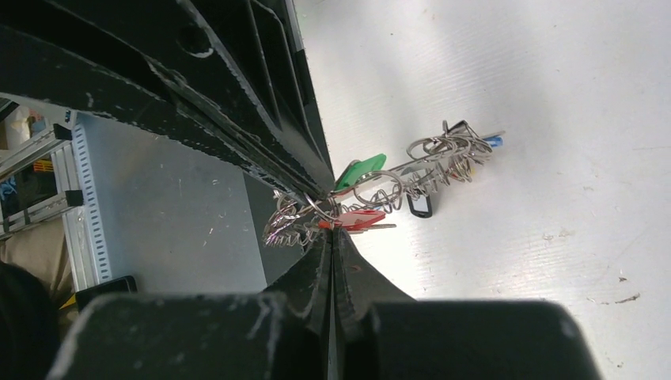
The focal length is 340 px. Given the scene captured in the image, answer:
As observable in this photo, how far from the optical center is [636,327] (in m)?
0.272

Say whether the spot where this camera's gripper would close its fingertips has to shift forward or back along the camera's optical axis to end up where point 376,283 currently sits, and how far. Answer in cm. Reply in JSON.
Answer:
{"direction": "back", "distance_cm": 6.4}

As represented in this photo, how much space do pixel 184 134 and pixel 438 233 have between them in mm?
280

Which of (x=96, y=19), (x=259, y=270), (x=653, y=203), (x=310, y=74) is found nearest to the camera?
(x=96, y=19)

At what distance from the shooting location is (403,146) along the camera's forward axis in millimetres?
351

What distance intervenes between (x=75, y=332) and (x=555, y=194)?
0.339 m

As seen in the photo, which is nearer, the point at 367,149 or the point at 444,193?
the point at 444,193

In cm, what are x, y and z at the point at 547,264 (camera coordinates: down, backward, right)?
(6.3, -29.8, 18.6)

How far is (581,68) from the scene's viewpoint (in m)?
0.282

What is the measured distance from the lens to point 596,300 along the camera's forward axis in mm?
283

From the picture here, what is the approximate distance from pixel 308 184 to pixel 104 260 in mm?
609

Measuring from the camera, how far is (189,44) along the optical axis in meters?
0.088

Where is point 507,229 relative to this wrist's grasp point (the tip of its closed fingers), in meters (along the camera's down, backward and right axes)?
(0.015, -0.162, 0.158)

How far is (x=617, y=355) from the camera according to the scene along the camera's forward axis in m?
0.277

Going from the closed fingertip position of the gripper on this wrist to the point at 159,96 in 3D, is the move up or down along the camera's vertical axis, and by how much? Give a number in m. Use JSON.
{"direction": "up", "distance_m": 0.045}

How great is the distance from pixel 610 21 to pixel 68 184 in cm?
81.0

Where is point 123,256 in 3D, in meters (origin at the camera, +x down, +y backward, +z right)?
(0.105, -0.565, -0.354)

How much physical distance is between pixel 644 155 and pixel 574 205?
61mm

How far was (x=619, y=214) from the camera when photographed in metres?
0.274

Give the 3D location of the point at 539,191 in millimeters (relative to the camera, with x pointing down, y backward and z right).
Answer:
(-1, -299, 179)

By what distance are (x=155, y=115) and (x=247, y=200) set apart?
13.82 inches

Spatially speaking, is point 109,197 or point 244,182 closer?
point 244,182

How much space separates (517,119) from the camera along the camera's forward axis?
0.304m

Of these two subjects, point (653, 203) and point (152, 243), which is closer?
point (653, 203)

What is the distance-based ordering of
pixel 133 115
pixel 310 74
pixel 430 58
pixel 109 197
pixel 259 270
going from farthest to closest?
1. pixel 109 197
2. pixel 259 270
3. pixel 310 74
4. pixel 430 58
5. pixel 133 115

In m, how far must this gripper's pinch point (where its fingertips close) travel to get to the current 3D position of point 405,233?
0.217

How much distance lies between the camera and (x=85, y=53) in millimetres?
82
